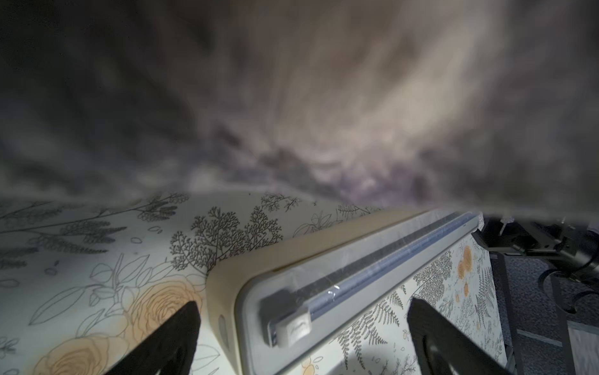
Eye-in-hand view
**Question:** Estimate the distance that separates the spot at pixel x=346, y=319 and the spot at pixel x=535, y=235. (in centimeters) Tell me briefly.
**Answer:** approx 26.3 centimetres

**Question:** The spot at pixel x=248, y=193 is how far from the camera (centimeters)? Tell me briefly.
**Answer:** Roughly 17.1 centimetres.

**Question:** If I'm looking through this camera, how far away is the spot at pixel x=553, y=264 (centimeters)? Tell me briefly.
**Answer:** Approximately 25.7 centimetres.

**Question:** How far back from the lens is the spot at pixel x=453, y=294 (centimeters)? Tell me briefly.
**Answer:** Roughly 37.0 centimetres.

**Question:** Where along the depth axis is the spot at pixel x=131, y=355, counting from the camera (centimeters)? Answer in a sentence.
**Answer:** It's 6.5 centimetres away.

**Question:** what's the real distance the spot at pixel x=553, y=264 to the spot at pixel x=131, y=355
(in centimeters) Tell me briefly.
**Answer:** roughly 41.0 centimetres

